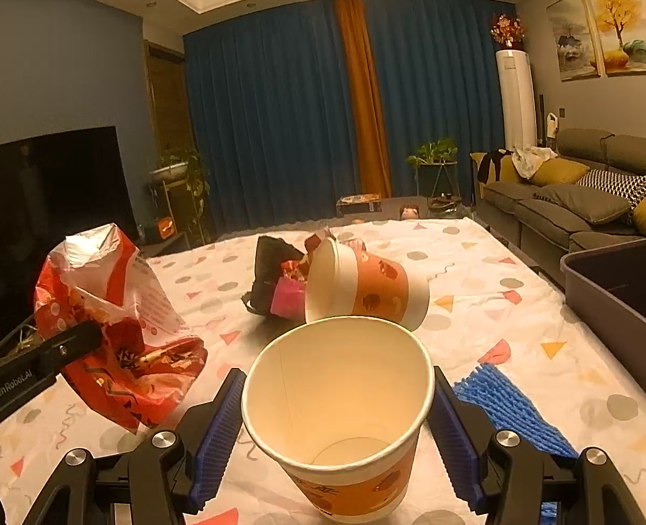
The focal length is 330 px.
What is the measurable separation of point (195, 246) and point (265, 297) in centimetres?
231.0

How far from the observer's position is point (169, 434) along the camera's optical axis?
7.1 centimetres

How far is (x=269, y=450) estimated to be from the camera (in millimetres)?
83

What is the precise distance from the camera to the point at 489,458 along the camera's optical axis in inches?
2.45

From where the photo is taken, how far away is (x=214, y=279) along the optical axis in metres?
0.507

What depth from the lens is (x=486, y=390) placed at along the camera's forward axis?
0.202m

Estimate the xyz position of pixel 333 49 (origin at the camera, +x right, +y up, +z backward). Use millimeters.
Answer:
(79, 2092, -2705)

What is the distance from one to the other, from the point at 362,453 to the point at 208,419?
0.086m

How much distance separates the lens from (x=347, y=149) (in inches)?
120.70

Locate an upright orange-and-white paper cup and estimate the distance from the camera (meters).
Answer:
(341, 415), 0.136 meters

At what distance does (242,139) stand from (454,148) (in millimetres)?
2355

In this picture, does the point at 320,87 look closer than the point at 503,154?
No

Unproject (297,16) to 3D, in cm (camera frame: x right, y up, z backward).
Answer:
(-27.8, 248.3, -258.4)

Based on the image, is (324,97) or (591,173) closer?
(591,173)

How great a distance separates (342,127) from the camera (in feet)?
9.818

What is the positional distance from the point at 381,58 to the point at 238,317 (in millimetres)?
3178

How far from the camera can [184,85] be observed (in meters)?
2.891

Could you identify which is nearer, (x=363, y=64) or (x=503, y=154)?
(x=503, y=154)
